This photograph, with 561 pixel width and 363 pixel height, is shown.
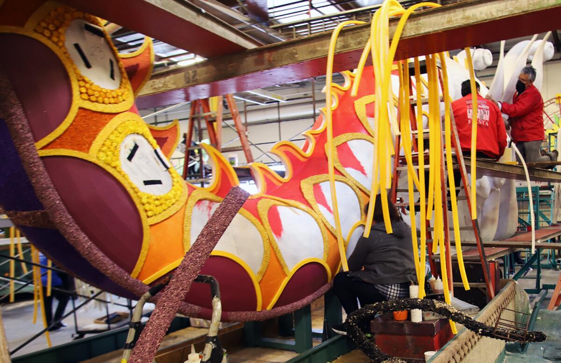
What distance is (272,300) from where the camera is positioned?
3430 millimetres

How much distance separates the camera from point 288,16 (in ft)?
24.4

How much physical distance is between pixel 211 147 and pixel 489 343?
100 inches

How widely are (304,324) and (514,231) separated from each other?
3.85 m

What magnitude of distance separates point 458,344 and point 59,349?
2.83 m

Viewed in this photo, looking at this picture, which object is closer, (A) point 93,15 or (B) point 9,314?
(A) point 93,15

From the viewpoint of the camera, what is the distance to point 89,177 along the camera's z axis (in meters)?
2.44

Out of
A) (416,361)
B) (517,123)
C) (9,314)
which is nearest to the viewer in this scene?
(416,361)

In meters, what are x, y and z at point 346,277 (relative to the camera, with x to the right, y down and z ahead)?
(0.51, 0.75, 3.95)

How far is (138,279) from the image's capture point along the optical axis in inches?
106

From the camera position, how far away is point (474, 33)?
258cm

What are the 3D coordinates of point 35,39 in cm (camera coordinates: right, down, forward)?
(-110, -63, 227)

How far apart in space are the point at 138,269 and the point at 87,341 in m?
1.75

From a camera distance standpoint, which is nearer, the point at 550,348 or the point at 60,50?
the point at 60,50

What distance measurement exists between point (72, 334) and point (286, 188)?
389 centimetres

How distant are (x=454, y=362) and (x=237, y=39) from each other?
2246 millimetres

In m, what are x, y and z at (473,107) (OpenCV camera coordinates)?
(1.16, -0.44, 3.04)

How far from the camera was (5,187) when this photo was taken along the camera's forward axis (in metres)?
2.37

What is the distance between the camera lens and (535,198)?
8.85 metres

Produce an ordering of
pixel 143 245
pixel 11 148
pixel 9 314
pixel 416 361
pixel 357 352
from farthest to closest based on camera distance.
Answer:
pixel 9 314 → pixel 357 352 → pixel 416 361 → pixel 143 245 → pixel 11 148

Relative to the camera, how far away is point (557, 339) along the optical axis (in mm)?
4656

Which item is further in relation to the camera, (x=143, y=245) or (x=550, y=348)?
(x=550, y=348)

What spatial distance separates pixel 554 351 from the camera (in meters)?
4.35
